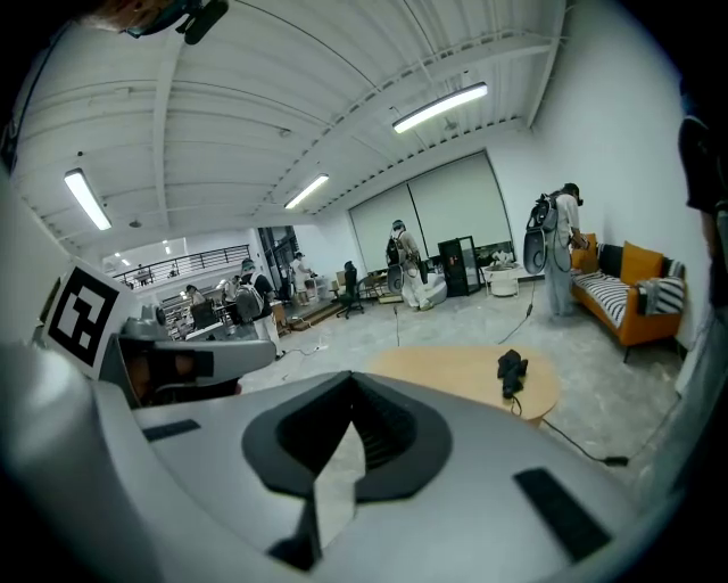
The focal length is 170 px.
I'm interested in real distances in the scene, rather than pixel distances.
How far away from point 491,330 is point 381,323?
1586 mm

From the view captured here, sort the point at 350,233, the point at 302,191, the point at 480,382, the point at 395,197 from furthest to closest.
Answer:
1. the point at 350,233
2. the point at 395,197
3. the point at 302,191
4. the point at 480,382

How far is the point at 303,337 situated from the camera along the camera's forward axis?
306.3cm

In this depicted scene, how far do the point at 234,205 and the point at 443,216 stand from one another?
157.92 inches

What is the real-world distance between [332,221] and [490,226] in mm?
3756

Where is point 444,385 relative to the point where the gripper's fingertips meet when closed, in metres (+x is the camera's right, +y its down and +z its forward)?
(0.388, 0.361, 0.543)

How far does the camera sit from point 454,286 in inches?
113.40

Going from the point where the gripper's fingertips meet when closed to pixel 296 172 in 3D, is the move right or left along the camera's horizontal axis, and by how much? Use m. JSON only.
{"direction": "left", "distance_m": 0.943}

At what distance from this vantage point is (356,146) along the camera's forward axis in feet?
7.213

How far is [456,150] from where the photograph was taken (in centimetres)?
239.3

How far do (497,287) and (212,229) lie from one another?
16.474ft

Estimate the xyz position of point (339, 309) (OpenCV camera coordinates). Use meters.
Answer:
(-0.421, 0.459, 4.191)

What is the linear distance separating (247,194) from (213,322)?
2.677 meters

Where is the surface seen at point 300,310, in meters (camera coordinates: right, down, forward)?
(-1.487, 0.529, 4.459)

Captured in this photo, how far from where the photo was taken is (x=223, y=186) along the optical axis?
1985 mm

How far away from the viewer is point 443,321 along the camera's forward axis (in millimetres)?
2142

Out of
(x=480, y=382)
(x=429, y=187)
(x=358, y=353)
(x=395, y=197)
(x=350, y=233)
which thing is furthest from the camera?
(x=350, y=233)

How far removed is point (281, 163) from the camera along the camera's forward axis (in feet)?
6.838

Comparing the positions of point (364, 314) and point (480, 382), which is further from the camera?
point (364, 314)

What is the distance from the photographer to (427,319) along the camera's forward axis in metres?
2.374

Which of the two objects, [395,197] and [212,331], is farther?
[395,197]

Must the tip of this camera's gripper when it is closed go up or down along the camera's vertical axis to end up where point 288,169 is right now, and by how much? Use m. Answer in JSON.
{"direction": "up", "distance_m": 1.962}

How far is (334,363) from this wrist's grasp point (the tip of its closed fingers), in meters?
1.990

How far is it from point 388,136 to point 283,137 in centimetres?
153.6

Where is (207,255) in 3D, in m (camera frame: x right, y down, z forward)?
(-5.541, -1.296, 5.177)

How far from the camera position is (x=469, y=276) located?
108.60 inches

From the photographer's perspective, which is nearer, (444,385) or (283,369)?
(444,385)
